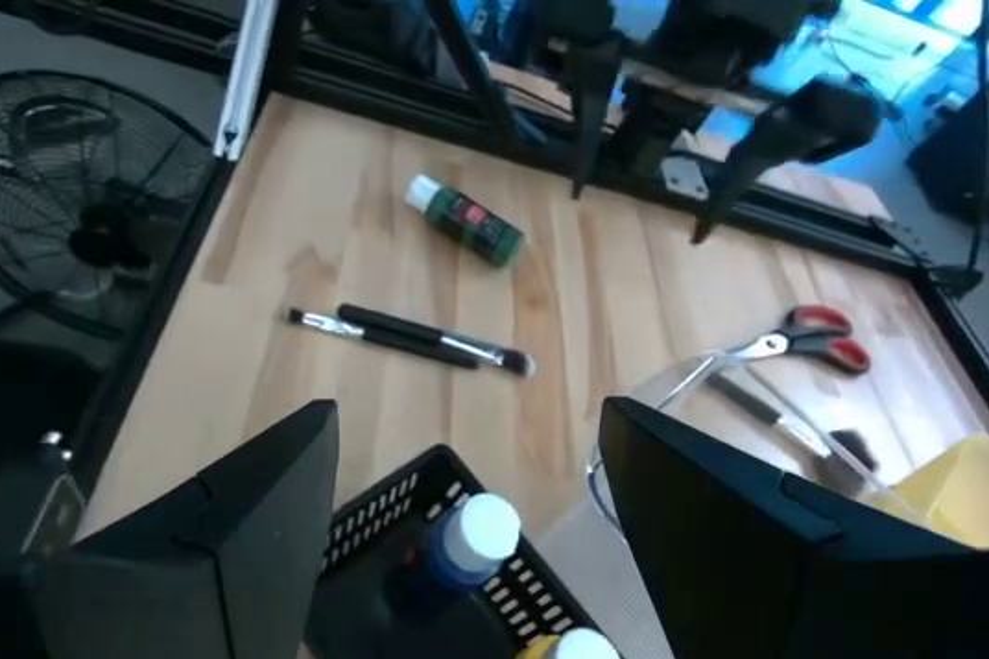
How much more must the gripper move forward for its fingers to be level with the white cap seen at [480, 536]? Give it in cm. 10.0 centimeters
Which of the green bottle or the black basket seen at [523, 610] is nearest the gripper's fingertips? the black basket
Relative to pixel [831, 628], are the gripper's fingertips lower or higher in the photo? higher
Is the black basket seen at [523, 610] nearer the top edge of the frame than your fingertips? no
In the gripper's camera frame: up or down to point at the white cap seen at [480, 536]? down
